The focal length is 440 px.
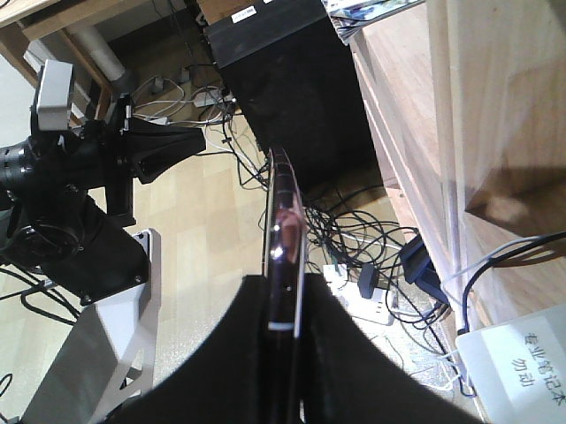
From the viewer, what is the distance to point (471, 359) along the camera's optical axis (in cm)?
35.2

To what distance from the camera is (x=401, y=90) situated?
22.83 inches

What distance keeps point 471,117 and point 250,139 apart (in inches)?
61.75

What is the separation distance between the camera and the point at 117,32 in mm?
2600

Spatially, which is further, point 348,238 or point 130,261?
point 348,238

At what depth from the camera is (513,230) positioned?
414 mm

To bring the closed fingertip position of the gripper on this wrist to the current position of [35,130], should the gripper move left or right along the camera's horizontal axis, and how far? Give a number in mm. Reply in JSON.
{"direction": "left", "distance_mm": 206}

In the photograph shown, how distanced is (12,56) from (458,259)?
5.934 ft

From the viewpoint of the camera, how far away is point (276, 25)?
1184 millimetres

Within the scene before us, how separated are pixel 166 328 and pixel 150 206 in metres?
0.582

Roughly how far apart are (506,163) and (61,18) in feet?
5.540

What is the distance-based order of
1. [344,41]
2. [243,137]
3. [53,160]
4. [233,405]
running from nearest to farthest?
[233,405] → [53,160] → [344,41] → [243,137]

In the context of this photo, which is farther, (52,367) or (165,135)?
(52,367)

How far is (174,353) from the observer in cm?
135.2

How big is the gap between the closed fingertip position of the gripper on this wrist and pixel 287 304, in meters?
0.028

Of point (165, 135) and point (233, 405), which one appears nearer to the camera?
point (233, 405)

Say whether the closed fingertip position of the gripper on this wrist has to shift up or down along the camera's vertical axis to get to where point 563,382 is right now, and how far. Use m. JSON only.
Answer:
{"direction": "down", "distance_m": 0.105}

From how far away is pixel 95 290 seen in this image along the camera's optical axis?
52.3 cm

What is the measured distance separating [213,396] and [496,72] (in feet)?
1.064

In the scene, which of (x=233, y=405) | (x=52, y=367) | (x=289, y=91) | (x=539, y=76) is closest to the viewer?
(x=233, y=405)

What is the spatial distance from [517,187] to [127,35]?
105.10 inches

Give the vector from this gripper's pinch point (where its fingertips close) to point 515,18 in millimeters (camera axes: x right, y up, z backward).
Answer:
(150, 148, -166)

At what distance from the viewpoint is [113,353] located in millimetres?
501

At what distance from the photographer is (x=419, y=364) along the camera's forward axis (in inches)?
43.49

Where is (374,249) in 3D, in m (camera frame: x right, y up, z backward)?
(0.277, -0.156, -1.334)

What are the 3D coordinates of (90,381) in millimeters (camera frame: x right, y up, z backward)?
(-205, -195, -468)

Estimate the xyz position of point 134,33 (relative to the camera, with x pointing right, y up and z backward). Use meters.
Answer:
(-0.888, 0.992, -2.628)
